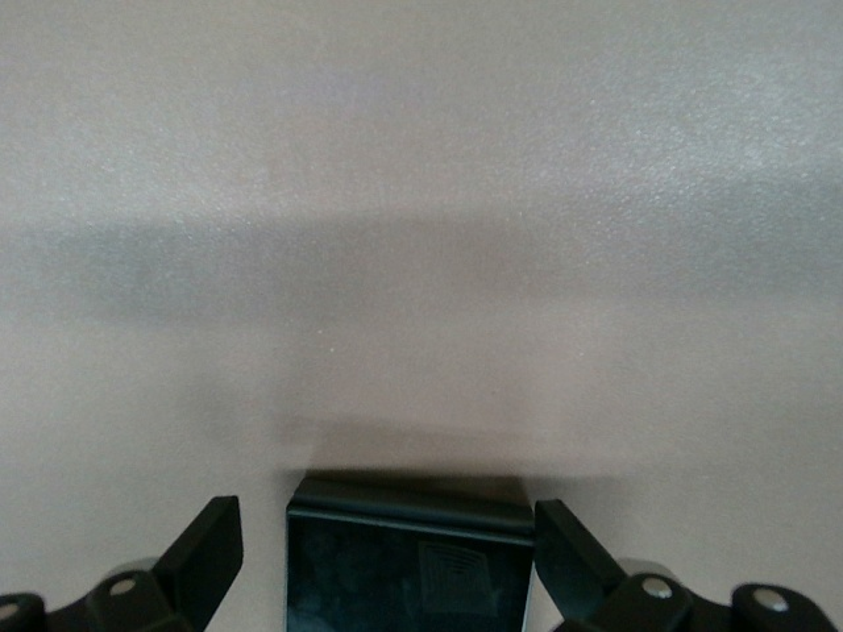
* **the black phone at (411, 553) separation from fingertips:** 2.5 cm.
